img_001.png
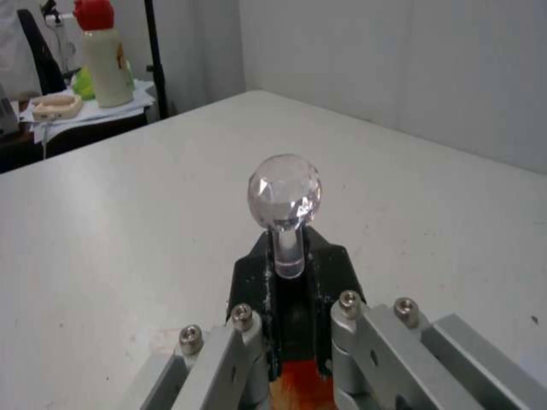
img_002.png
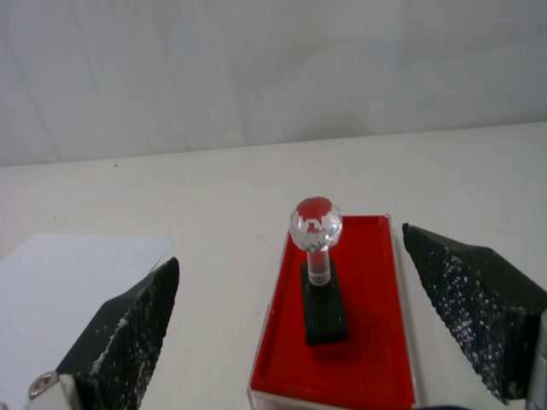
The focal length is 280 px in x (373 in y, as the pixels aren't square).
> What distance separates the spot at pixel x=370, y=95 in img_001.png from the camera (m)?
0.402 metres
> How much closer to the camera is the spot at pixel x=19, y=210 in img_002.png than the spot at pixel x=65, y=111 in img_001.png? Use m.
0.235 metres
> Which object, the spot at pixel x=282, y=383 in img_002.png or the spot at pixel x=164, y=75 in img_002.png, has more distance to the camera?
The spot at pixel x=164, y=75 in img_002.png
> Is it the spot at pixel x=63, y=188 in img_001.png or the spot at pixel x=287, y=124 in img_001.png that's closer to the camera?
The spot at pixel x=63, y=188 in img_001.png
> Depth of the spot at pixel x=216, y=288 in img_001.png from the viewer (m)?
0.213 metres
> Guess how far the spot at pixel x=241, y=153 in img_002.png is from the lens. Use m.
0.452 metres
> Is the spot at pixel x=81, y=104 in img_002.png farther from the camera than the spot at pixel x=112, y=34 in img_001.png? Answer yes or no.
No
